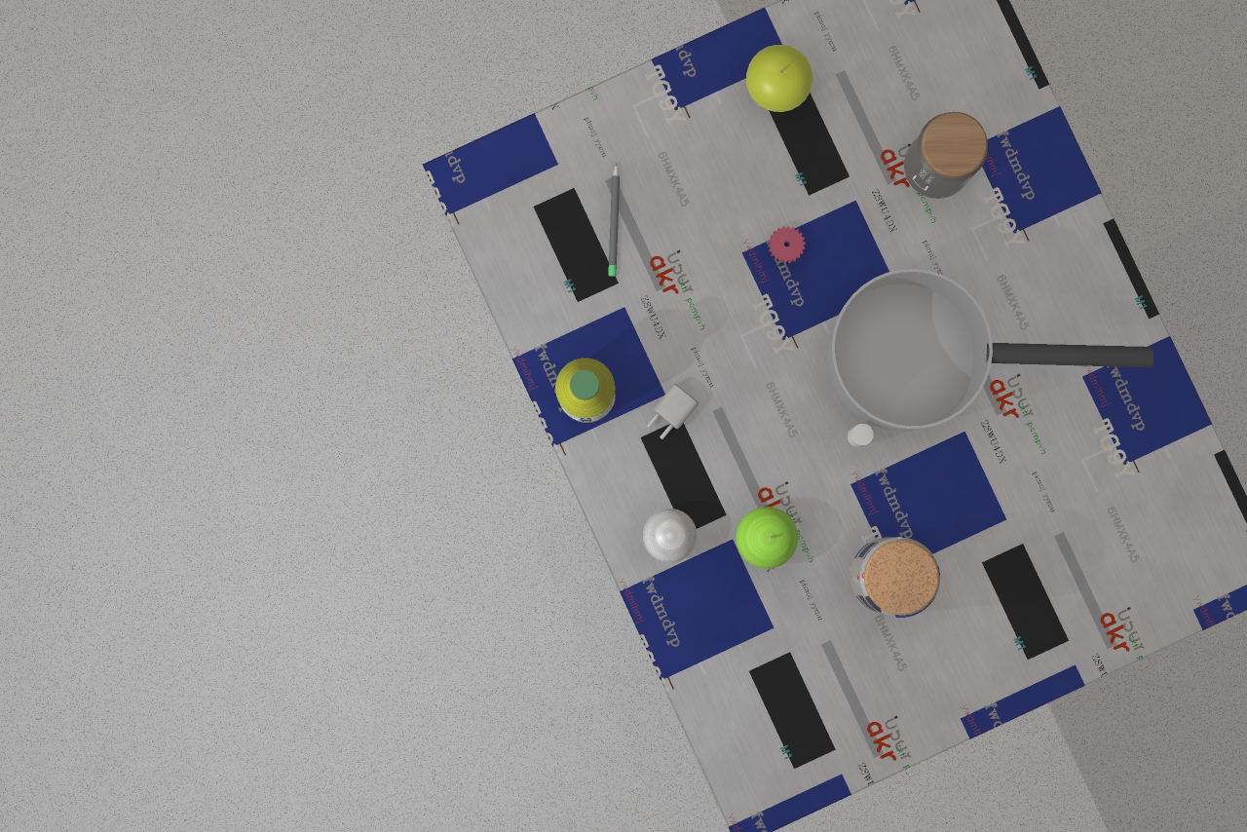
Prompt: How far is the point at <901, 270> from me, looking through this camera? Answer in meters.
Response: Around 2.35 m.

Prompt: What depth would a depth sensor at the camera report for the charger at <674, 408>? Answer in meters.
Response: Around 2.41 m.

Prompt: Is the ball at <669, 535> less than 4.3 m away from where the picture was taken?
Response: Yes.

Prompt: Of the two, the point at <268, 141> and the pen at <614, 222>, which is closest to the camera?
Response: The pen at <614, 222>.

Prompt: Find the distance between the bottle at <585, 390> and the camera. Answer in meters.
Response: Around 2.29 m.

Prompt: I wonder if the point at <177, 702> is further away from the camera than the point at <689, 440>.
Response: Yes.

